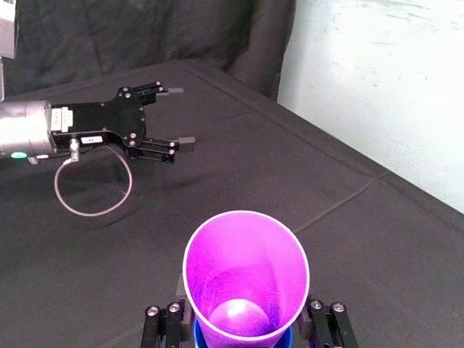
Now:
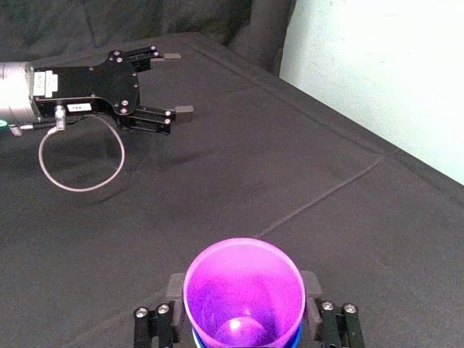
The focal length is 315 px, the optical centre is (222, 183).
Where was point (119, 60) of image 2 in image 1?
[127, 95]
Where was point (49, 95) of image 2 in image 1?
[65, 130]
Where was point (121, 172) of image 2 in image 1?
[128, 196]
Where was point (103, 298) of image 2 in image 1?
[112, 316]
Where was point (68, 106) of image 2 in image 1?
[82, 139]
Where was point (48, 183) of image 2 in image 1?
[61, 208]
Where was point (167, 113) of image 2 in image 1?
[172, 144]
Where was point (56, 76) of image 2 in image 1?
[71, 112]
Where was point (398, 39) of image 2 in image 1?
[388, 65]
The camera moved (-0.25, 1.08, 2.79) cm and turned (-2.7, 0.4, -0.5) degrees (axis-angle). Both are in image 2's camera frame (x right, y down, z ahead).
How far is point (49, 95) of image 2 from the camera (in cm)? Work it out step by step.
Match in image 1: (65, 130)
Lens distortion: small
Without the rotation = (65, 130) rotated by (2.7, -0.4, 0.5) degrees = (61, 113)
Parallax in y = 113 - 95 = 18 px
Pixels from centre = 113 - 183 = -70 px
Depth = (focal length * move down - pixels from centre * move ahead) / parallax = (315 * 1.08 - (-70) * 2.79) / 18 = (340.2 - (-195.3)) / 18 = 535.5 / 18 = 29.8 cm
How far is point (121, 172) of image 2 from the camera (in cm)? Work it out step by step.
Match in image 1: (128, 196)
Lens distortion: small
Without the rotation = (128, 196) rotated by (2.7, -0.4, 0.5) degrees = (126, 180)
Parallax in y = 180 - 172 = 8 px, too small to triangulate
Estimated depth: about 40.3 cm
